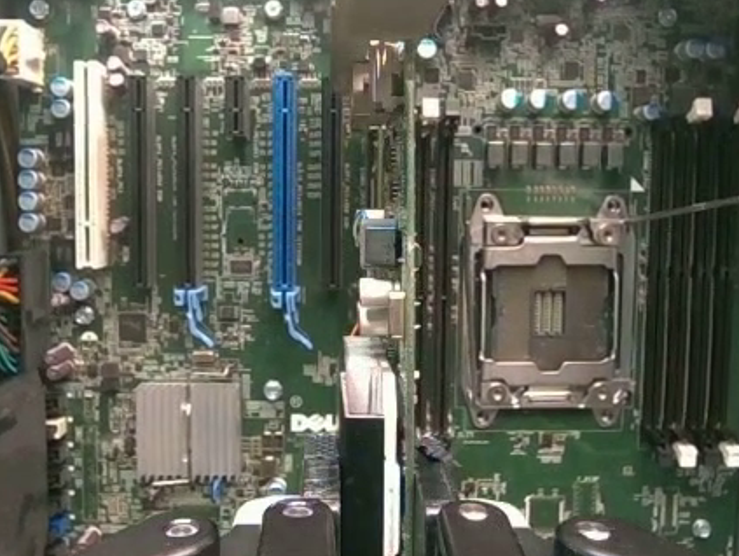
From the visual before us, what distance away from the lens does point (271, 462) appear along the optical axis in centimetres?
30.8

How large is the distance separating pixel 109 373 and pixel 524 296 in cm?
18.5

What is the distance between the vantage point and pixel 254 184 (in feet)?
0.967

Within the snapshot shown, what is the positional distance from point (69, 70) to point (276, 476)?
0.199 meters

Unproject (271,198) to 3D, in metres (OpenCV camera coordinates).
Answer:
(-0.042, -0.035, 0.296)

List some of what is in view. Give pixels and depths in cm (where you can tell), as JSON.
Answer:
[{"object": "gpu", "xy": [369, 518]}, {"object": "empty processor socket", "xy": [549, 315], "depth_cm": 30.6}]

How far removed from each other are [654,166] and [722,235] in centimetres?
4.2

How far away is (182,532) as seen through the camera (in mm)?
97

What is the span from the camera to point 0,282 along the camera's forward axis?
0.856 ft

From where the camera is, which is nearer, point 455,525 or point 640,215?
point 455,525

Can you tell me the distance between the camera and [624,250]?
0.305 metres

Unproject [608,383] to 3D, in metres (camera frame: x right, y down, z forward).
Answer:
(0.105, 0.046, 0.309)

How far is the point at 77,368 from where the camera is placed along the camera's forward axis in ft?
0.978

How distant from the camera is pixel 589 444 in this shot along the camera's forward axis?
0.316 metres

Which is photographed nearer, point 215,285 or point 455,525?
point 455,525

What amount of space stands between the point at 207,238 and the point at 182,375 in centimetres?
6.1

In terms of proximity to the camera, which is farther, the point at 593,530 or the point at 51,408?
the point at 51,408

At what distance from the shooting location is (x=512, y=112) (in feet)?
0.973
